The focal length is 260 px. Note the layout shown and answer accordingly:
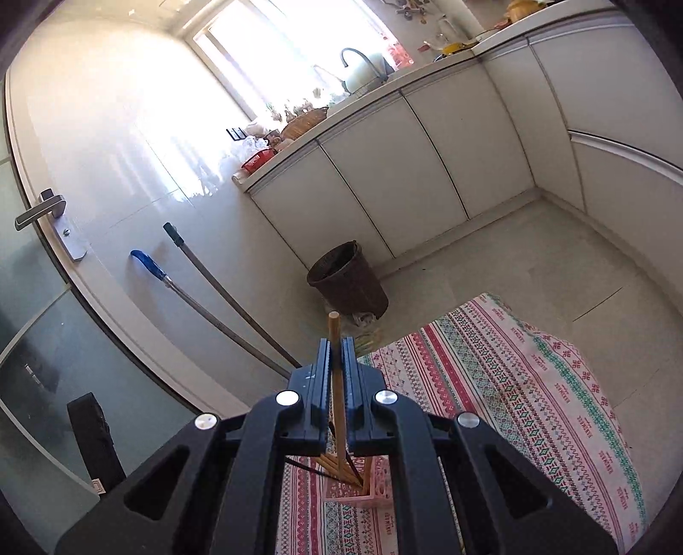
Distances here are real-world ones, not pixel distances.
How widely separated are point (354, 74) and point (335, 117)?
0.53 meters

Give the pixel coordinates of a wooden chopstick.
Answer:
[337,384]

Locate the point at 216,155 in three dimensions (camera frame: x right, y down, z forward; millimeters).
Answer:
(-555, -588, 1021)

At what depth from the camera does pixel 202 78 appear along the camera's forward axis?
3.751ft

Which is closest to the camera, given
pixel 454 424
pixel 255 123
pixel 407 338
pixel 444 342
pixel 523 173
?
pixel 454 424

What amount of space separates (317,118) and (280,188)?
1.193 ft

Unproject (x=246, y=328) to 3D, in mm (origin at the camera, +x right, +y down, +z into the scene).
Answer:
(-285, 144, 792)

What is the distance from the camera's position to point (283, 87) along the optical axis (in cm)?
132.8

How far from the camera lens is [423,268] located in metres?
1.18

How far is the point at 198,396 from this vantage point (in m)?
0.43

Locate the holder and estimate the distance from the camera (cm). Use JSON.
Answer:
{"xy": [362, 498], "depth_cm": 23.7}

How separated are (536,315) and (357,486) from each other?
68.9cm

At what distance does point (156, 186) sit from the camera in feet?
2.16

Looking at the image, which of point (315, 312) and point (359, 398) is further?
point (315, 312)

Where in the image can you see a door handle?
(40, 209)

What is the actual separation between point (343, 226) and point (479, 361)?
2.904ft

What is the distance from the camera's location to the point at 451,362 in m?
0.43

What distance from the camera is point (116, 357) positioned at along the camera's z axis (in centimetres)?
32.6

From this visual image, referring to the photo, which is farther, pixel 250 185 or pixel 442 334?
pixel 250 185

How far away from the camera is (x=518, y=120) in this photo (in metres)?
0.73
